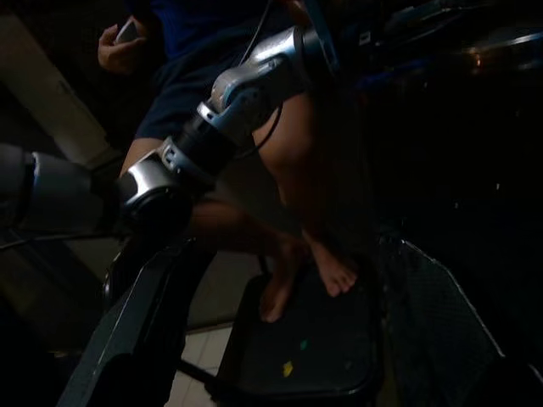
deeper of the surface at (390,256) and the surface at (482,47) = surface at (482,47)
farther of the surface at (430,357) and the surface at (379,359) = surface at (379,359)
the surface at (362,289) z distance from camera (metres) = 0.779
